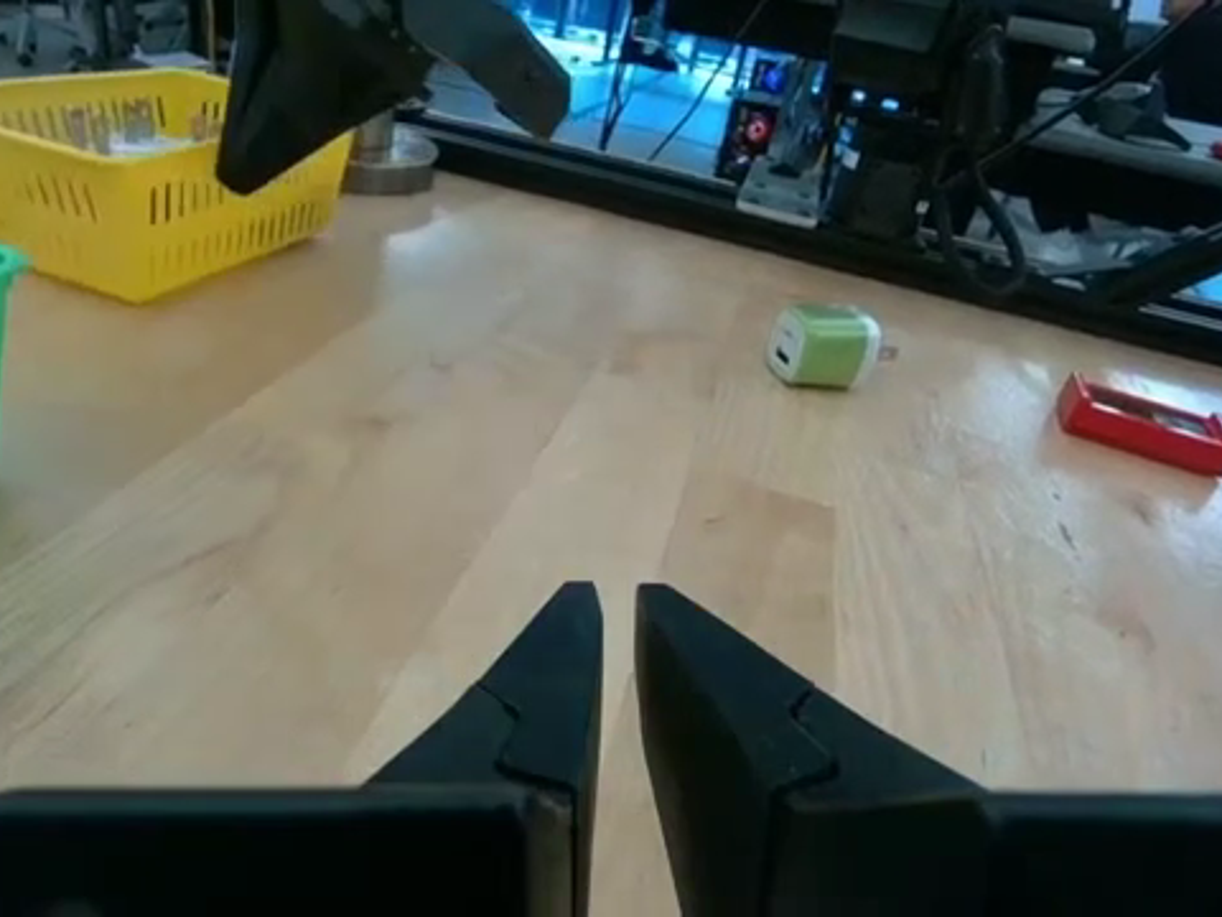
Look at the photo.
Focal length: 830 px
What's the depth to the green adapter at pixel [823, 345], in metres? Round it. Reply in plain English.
The z-distance from the camera to the green adapter at pixel [823, 345] is 0.33 m.
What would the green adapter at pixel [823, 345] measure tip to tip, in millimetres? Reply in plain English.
Based on the photo, the length of the green adapter at pixel [823, 345] is estimated at 50 mm.
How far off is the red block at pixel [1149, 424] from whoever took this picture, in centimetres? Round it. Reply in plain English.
The depth of the red block at pixel [1149, 424] is 34 cm.
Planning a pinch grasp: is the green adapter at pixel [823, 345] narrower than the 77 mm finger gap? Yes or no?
Yes
